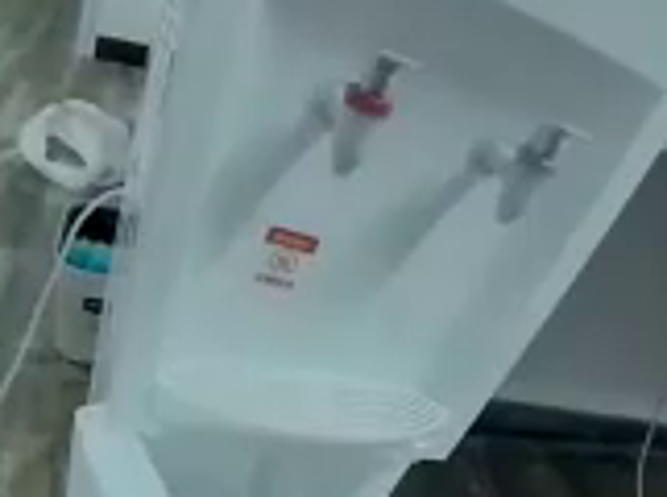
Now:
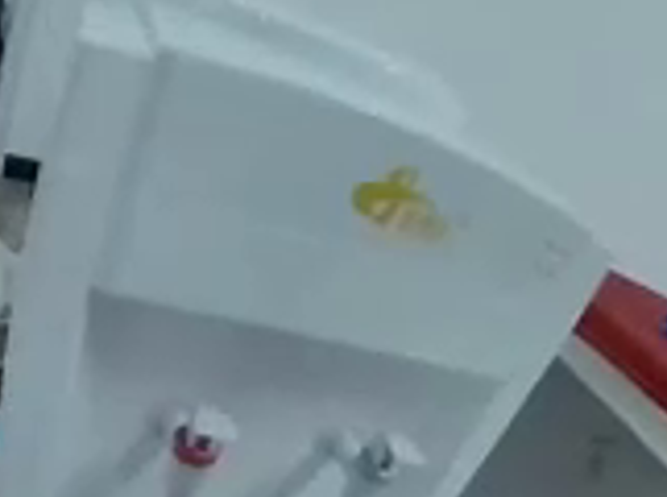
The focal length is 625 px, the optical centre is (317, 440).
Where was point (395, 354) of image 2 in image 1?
[560, 35]
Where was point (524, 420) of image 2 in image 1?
[634, 275]
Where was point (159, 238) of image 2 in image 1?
out of view
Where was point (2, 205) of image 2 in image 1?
[96, 81]
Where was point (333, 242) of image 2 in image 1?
out of view
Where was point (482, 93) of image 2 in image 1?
out of view
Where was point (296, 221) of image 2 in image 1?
out of view
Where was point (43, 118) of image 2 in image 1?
out of view
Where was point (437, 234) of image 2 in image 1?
out of view
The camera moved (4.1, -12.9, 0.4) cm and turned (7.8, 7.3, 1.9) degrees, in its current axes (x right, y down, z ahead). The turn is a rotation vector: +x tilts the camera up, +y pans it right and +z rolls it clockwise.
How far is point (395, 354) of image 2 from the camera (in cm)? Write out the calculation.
In image 1: (560, 35)
Lens distortion: too large to triangulate
Depth: about 31.8 cm
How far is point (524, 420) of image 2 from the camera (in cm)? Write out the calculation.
In image 1: (634, 275)
Lens distortion: too large to triangulate
Depth: about 115.1 cm
